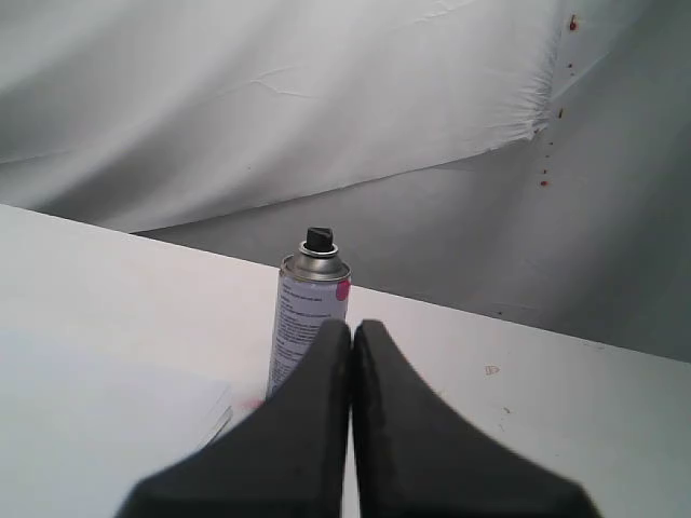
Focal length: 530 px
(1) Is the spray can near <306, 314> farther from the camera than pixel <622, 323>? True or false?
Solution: False
